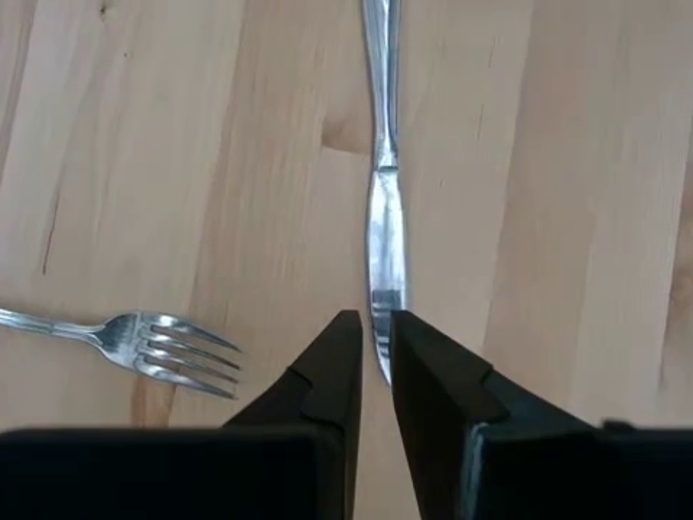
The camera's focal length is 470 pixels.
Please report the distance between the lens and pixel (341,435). 6.1cm
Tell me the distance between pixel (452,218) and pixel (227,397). 13.6cm
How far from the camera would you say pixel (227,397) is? 21.2cm
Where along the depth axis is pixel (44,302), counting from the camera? 20.5cm
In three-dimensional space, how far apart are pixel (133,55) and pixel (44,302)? 12.1cm
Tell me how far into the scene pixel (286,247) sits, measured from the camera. 21.9cm
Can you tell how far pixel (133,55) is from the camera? 21.5cm
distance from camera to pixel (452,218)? 22.9cm
